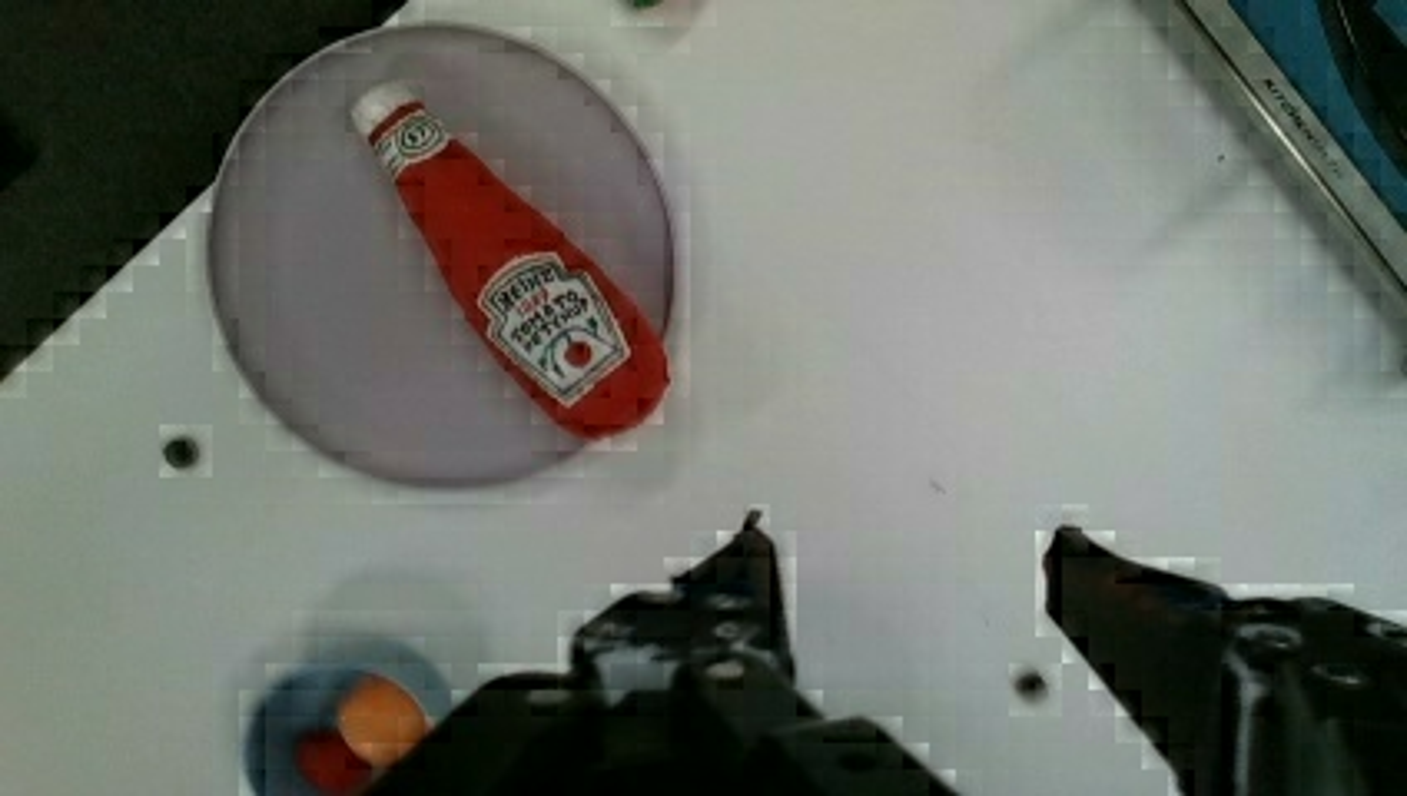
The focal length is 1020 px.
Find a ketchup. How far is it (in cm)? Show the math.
Location: (569, 336)
Opposite edges: (355, 104), (642, 417)
Span in pixels = √((642 − 355)² + (417 − 104)²) = 425 px
True span ≈ 20.8 cm
Depth = focal length × true span ÷ span in pixels = 1020 × 20.8 ÷ 425 = 49.9 cm
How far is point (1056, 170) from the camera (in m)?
0.537
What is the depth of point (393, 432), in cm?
52.6
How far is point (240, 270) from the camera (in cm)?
51.6
